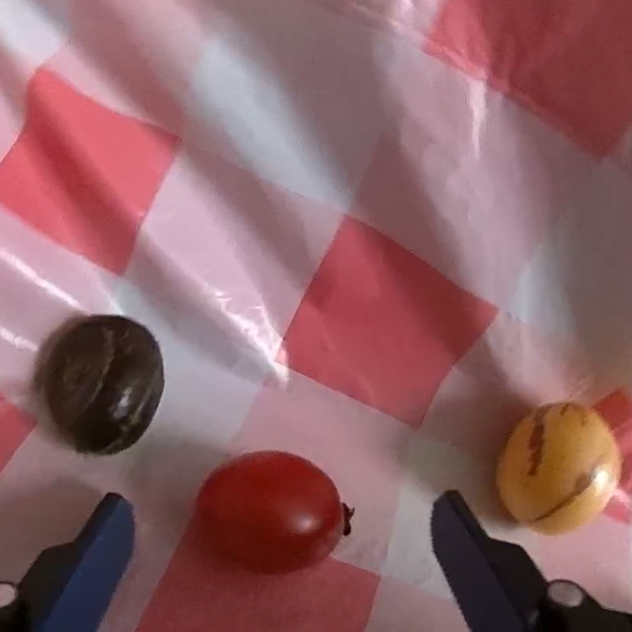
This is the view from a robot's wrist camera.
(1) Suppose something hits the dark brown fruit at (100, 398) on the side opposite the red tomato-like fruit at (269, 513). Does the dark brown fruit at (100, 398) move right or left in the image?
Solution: Right.
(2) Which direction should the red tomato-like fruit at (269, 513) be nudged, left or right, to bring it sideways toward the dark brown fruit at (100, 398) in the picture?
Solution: Left.
